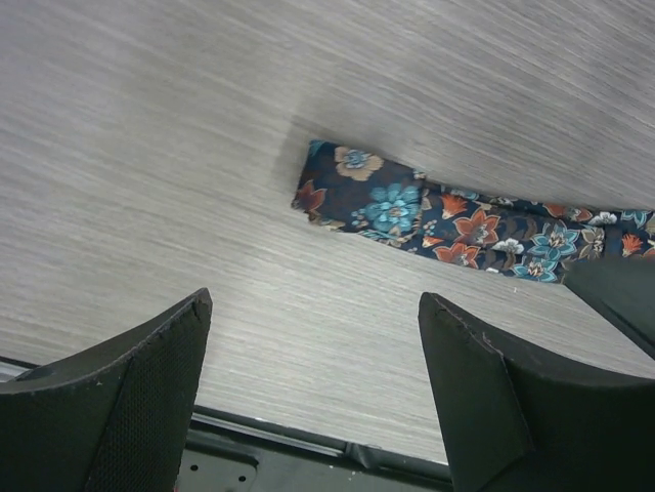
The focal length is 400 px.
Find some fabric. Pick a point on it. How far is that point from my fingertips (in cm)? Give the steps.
Where the fingertips would meet: pixel (319, 297), depth ≈ 14.9 cm
Fabric: pixel (362, 194), depth ≈ 22.8 cm
Forward = object depth - fingertip depth = 22.8 - 14.9 = 7.9 cm
Right of the fingertips ≈ 2.3 cm
Down from the fingertips ≈ -4.9 cm
Distance = sqrt(forward^2 + right^2 + down^2) = sqrt(7.9^2 + 2.3^2 + (-4.9)^2) = 9.6 cm
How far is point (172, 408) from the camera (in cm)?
10.5
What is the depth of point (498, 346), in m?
0.091
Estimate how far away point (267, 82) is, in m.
0.257
